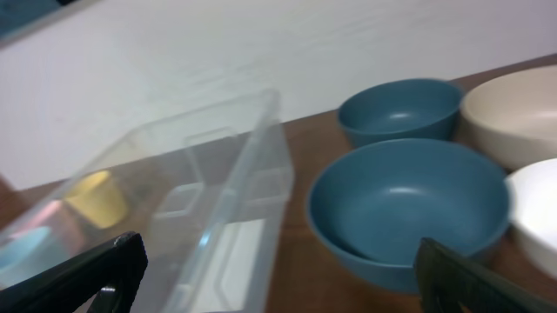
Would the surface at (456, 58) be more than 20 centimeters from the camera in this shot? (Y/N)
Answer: Y
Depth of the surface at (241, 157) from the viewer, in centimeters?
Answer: 26.0 centimeters
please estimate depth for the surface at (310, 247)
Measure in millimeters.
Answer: 311 millimeters
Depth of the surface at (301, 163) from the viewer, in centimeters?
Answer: 45.9 centimeters
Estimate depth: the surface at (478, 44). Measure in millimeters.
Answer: 480 millimeters
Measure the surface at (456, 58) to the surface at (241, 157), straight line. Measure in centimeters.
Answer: 45.9 centimeters
